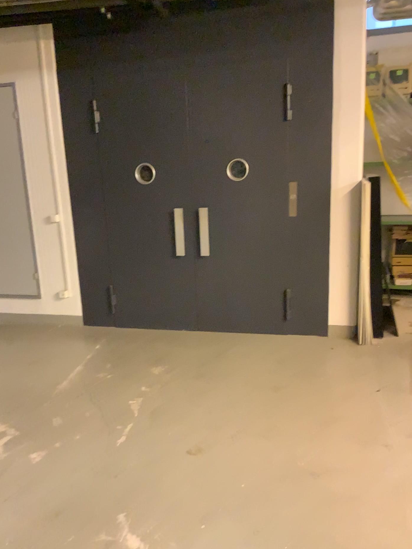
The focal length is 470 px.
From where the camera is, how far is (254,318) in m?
4.53

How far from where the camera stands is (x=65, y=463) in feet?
8.55

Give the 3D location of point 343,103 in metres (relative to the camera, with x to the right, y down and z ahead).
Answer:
(1.14, -1.42, 3.90)

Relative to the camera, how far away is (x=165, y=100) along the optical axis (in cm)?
426

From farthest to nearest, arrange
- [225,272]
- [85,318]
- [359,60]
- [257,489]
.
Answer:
[85,318] → [225,272] → [359,60] → [257,489]

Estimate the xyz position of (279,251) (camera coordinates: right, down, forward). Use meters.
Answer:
(0.67, -0.21, 4.32)

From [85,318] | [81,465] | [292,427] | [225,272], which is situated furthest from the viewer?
[85,318]

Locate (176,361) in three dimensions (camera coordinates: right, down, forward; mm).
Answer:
(-244, 727, 3984)

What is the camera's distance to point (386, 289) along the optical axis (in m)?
4.24

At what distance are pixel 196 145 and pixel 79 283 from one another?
184cm

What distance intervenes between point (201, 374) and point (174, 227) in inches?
57.8

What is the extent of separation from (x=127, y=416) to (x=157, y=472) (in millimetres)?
645

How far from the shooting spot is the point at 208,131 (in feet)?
13.9

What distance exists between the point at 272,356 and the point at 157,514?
203 cm

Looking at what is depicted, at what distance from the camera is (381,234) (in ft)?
13.6

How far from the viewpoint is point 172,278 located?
4.62 metres

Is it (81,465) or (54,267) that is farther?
(54,267)

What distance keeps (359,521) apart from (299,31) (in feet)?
11.7

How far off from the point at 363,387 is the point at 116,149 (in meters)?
3.01

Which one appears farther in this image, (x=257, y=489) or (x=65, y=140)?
(x=65, y=140)

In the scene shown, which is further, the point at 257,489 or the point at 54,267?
the point at 54,267

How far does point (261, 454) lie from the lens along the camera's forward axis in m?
2.62

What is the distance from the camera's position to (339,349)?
4.09m
